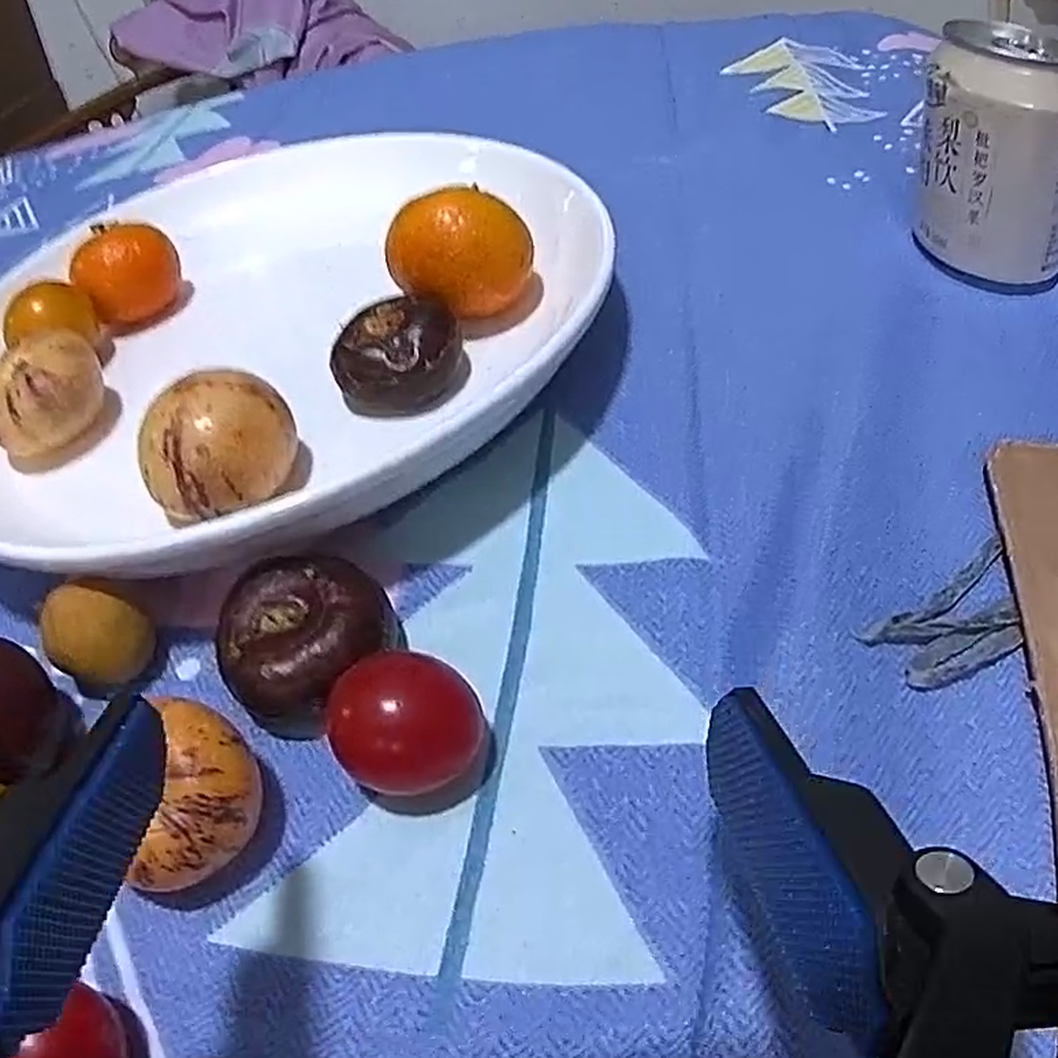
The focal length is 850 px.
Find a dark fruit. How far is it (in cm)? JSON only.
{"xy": [294, 624], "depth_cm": 18.3}
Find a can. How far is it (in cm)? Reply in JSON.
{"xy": [1008, 99], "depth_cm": 21.1}
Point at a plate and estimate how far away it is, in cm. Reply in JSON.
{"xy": [279, 235], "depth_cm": 35.6}
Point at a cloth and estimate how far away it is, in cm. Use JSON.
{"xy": [742, 476], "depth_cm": 21.6}
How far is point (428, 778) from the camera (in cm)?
15.0
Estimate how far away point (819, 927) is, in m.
0.074
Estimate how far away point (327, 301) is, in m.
0.308
